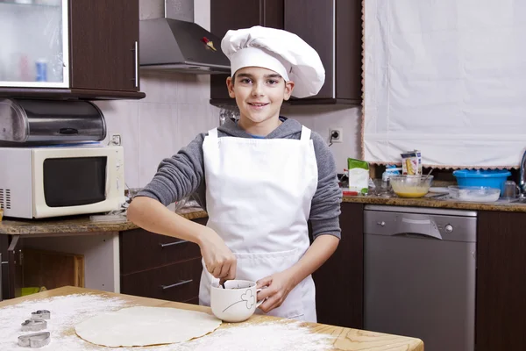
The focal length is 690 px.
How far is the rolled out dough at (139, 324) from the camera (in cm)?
132.2
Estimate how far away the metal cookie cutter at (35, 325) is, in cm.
131.4
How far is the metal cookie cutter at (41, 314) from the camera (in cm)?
137.5
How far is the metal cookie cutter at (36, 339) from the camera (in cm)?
122.0
